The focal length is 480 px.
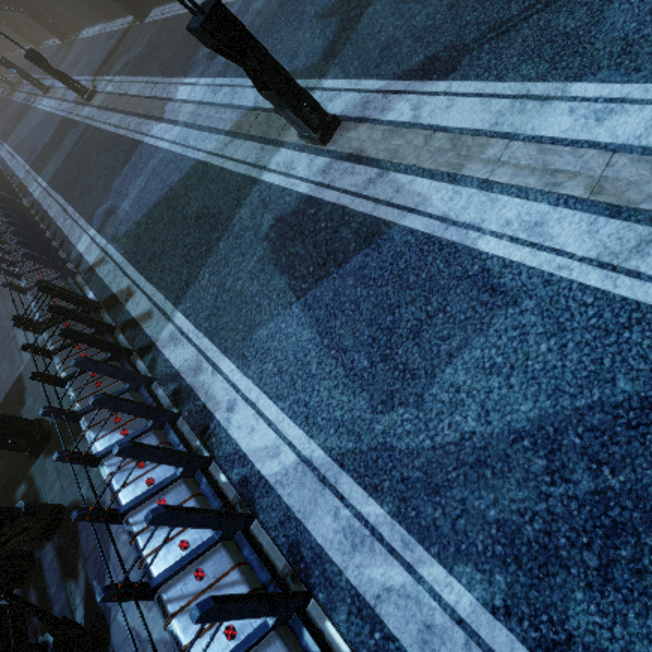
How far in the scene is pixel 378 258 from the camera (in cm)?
607

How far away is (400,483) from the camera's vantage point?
4709 millimetres

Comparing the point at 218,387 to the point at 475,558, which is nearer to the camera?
the point at 475,558

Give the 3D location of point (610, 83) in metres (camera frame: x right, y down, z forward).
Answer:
(3.07, -2.62, 4.70)

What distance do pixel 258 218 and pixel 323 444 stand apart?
174 inches

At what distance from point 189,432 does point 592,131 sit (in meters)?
6.46

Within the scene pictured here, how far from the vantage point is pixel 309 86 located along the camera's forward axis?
907 centimetres

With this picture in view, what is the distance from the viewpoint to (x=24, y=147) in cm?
2633

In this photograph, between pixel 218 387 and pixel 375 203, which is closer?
pixel 375 203

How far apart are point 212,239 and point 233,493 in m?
4.86

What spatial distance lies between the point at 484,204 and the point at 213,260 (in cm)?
522

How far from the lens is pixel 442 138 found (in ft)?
19.9

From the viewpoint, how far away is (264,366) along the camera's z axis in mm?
6763

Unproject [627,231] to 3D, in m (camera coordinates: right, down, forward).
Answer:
(2.77, -0.87, 4.07)

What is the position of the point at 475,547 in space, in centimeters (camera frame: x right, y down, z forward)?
(128, 185, 401)

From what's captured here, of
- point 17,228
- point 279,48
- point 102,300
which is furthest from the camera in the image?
point 17,228

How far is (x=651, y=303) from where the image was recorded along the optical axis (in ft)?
12.2

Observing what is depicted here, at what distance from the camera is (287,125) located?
29.5ft

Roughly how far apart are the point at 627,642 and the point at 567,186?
388 cm

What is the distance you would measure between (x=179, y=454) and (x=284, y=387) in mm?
1507

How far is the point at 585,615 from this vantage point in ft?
11.0

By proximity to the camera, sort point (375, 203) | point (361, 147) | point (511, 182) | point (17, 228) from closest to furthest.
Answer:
point (511, 182)
point (375, 203)
point (361, 147)
point (17, 228)

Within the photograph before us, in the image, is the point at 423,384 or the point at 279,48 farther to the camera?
the point at 279,48
